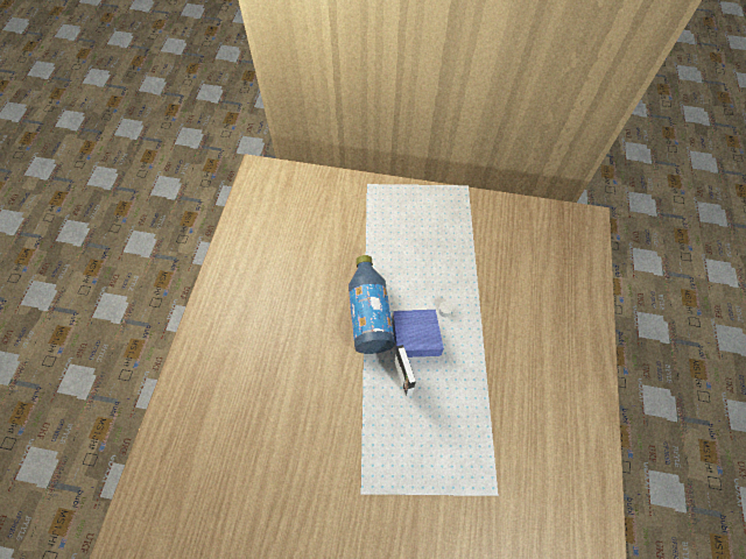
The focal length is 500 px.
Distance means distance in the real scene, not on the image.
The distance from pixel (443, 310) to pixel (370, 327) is 14.9 centimetres.
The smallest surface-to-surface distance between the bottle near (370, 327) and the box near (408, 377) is 1.9 centimetres.
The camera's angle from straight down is 28°.
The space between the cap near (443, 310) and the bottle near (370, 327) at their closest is 9.1 centimetres.
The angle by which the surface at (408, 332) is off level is 22°.
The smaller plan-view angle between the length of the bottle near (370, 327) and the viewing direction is 8°.
